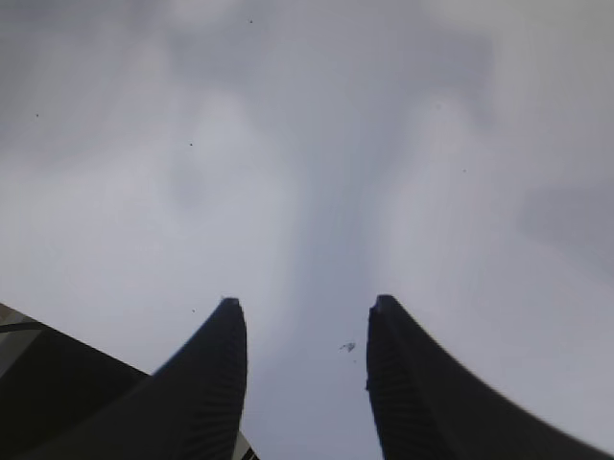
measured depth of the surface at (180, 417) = 70 millimetres
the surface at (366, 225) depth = 261 millimetres
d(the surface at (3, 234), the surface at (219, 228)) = 134 millimetres
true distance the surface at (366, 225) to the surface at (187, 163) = 107 millimetres
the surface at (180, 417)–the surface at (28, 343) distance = 341 millimetres
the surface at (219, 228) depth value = 271 millimetres
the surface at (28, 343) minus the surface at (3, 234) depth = 60 millimetres
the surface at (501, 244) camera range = 255 millimetres
